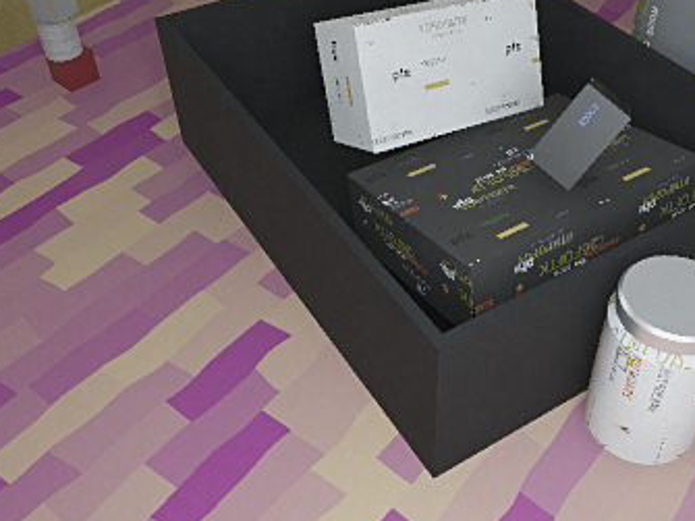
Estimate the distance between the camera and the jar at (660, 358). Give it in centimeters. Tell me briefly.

Approximately 42.5 cm.

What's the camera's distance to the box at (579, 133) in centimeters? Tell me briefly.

Looks like 49.0 cm.

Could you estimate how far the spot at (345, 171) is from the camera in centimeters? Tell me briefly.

About 70.6 cm from the camera.

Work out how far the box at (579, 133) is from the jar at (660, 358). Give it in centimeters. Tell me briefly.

Looks like 14.5 cm.

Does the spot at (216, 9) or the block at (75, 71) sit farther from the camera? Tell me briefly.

That would be the block at (75, 71).

